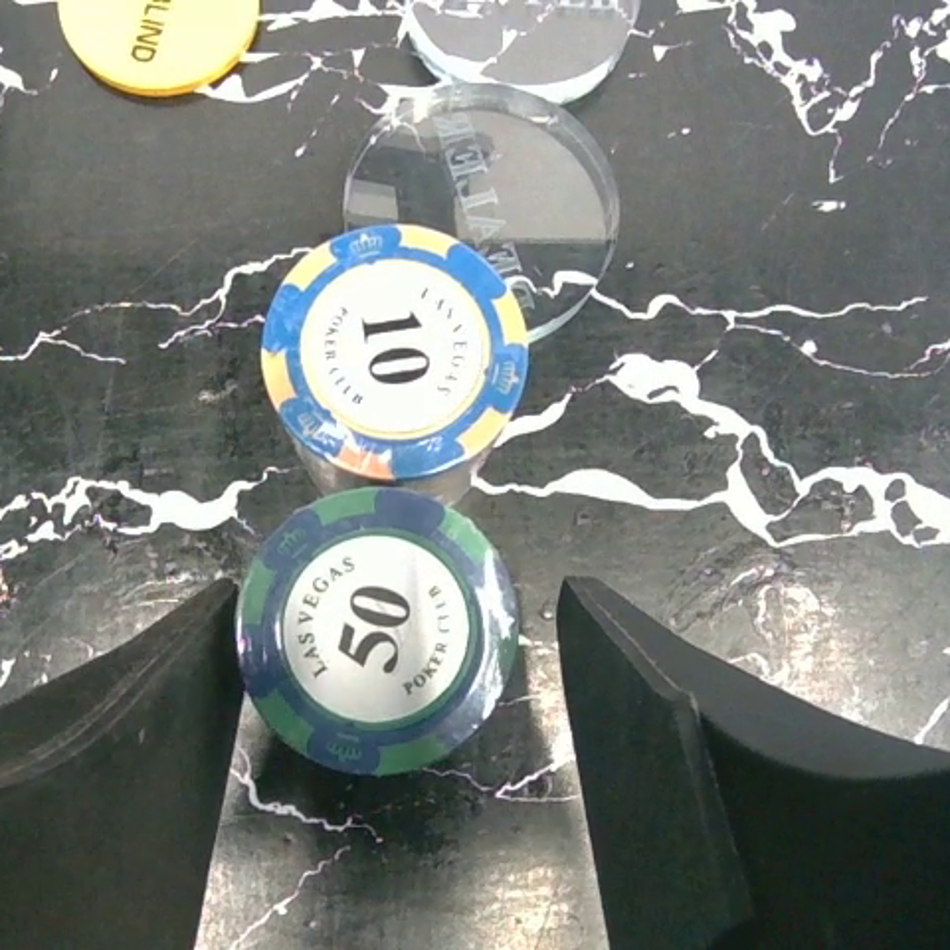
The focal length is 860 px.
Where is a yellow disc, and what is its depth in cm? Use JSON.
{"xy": [157, 48], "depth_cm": 20.4}
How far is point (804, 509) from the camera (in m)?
0.194
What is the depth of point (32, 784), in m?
0.066
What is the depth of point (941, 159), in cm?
21.0
